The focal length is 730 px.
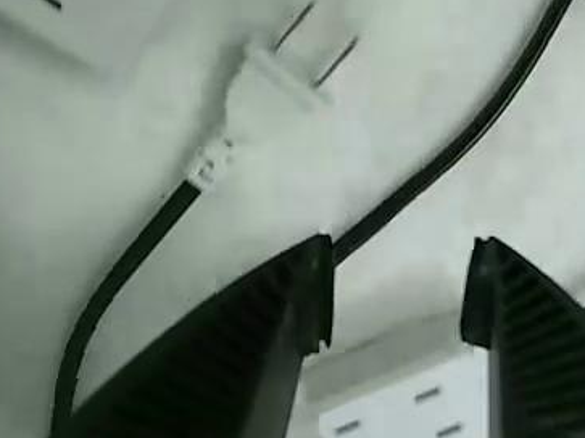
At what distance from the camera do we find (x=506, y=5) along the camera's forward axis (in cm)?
16.3

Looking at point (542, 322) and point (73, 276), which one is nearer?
point (542, 322)

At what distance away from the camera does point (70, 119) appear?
0.619 feet

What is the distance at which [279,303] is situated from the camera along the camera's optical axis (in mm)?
115

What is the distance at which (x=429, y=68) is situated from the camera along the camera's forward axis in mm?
171

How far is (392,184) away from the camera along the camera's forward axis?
0.18m

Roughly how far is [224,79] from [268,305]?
0.266 ft

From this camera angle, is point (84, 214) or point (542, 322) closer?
point (542, 322)

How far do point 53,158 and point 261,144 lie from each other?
54 mm

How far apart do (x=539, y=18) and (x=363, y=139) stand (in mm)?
51

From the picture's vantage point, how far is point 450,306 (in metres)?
0.19

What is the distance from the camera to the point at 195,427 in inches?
3.59

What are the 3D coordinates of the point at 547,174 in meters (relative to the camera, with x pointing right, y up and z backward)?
(0.063, 0.011, -0.176)

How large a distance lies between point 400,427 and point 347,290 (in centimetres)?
3.8

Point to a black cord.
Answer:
(532, 58)

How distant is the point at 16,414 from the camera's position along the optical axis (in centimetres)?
22.1

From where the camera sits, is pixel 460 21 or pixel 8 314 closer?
pixel 460 21

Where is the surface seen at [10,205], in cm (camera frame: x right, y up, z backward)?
(-7.3, 0.4, -19.9)
